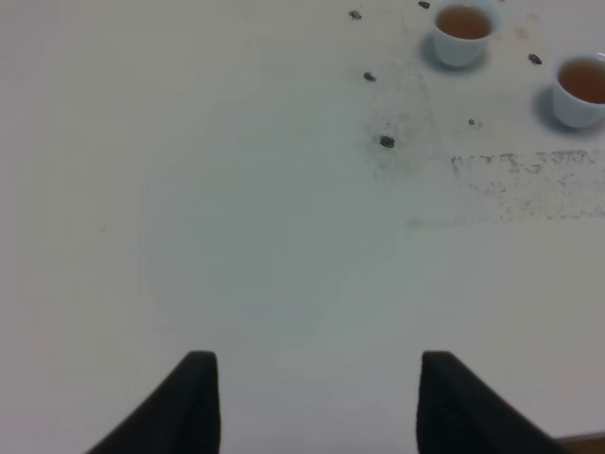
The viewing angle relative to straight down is 33 deg.
